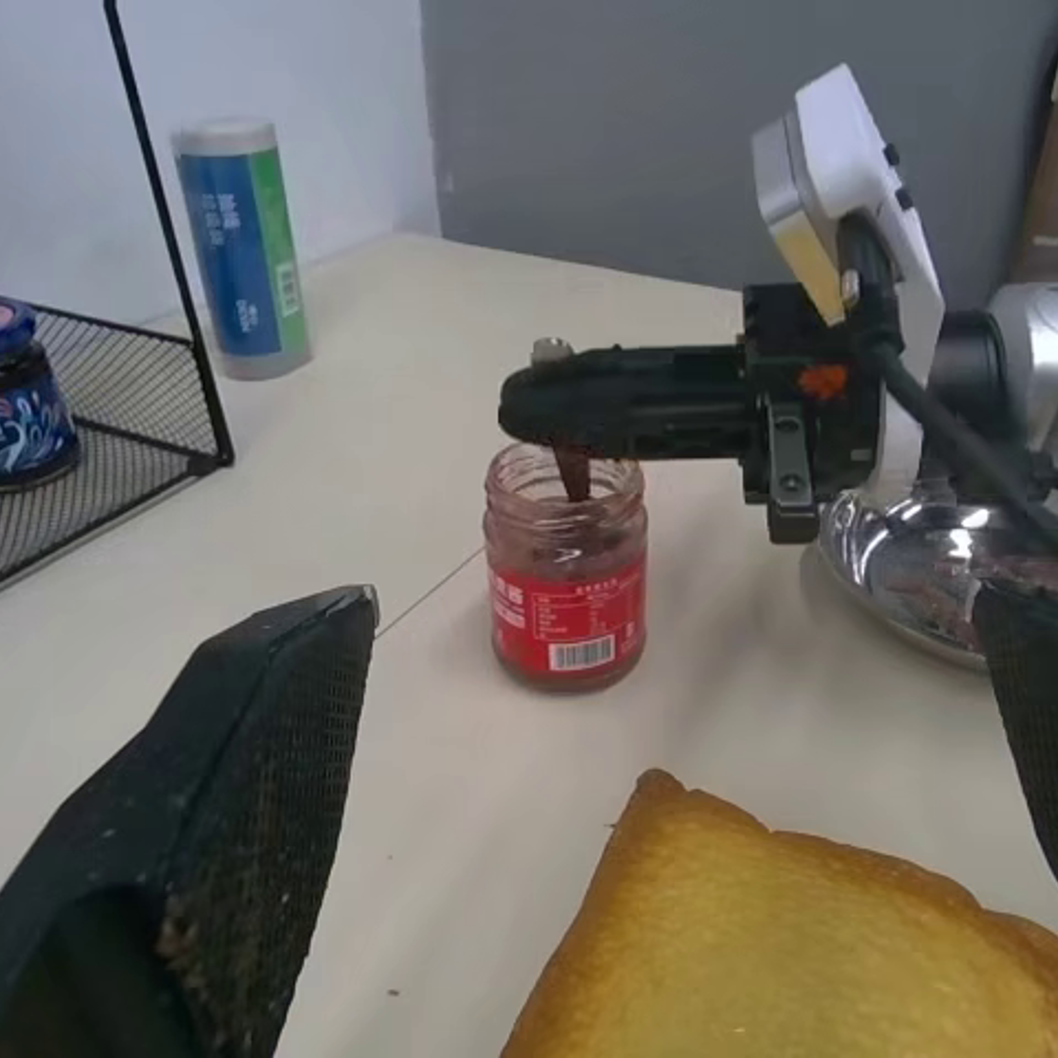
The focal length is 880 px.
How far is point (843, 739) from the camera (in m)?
0.307
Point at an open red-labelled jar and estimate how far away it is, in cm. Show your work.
Pixel: (569, 578)
Edge pixels: (488, 567), (646, 567)
Size in pixels = 646 - 488 = 158 px
Real size ≈ 5.6 cm
Distance from the camera = focal length × real size / size in pixels = 880 × 5.6 / 158 = 31.2 cm
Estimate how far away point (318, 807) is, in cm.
7.9
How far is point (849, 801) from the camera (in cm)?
28.5
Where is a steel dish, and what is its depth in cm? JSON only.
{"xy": [935, 596], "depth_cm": 34.1}
